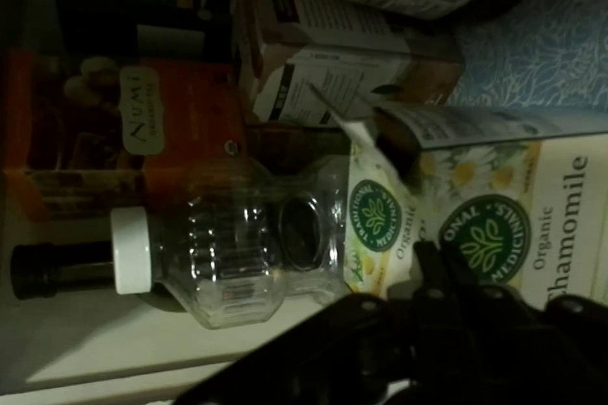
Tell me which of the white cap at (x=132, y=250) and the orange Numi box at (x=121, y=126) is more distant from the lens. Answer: The farther one is the orange Numi box.
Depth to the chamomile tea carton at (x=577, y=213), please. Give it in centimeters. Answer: Estimated at 18.4 cm.
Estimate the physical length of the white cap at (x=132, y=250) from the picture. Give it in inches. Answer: Around 1.5 in, longest side.
